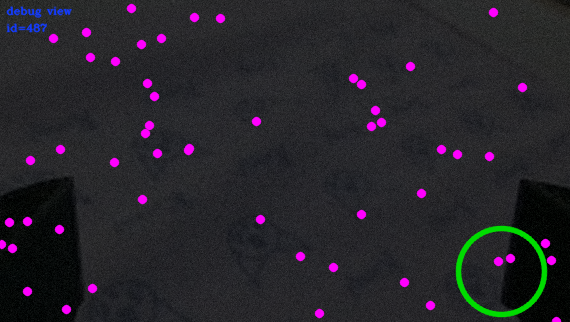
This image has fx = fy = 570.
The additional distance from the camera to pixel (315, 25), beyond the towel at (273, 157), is 11.6 centimetres.
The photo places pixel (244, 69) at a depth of 29.1 centimetres.
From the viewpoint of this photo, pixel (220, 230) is 19.9 centimetres away.
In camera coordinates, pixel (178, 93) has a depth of 25.8 centimetres.
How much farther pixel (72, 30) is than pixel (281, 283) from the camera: 9.1 centimetres.
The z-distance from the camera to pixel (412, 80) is 33.0 centimetres.
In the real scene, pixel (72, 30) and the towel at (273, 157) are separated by 12.4 centimetres, point to point.
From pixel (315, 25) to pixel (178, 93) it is 12.9 centimetres.
